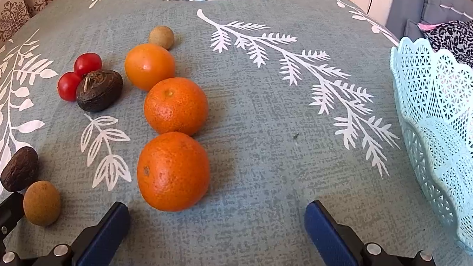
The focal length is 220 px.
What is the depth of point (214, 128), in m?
0.140
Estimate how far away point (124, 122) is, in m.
0.146
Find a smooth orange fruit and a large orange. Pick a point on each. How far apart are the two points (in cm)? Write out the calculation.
Smooth orange fruit: at (173, 164), depth ≈ 9.1 cm
Large orange: at (175, 104), depth ≈ 11.6 cm
Gap across the image ≈ 3.1 cm
Depth gap = 11.6 - 9.1 = 2.5 cm
Distance = sqrt(gap across the image^2 + depth gap^2) = sqrt(3.1^2 + 2.5^2) = 4.0 cm
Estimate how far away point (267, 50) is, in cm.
18.8
